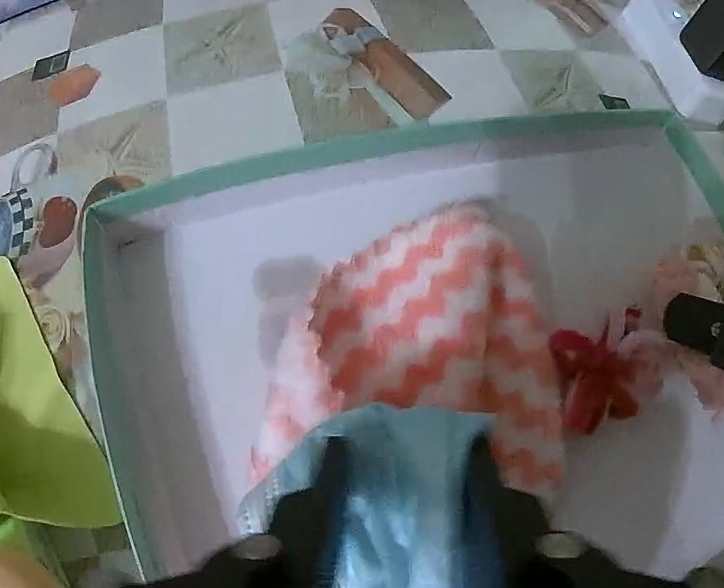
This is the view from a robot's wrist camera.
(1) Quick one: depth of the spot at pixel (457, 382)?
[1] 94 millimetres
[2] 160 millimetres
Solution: [2]
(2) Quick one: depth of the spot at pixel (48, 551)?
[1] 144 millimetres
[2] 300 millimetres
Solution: [1]
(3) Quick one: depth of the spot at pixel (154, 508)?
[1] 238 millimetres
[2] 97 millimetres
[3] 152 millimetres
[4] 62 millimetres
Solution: [3]
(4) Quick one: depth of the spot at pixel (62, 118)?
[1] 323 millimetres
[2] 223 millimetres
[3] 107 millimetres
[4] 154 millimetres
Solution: [2]
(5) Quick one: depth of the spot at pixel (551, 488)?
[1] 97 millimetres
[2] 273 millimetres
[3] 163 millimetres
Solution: [3]
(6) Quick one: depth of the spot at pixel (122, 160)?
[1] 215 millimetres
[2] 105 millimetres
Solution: [1]
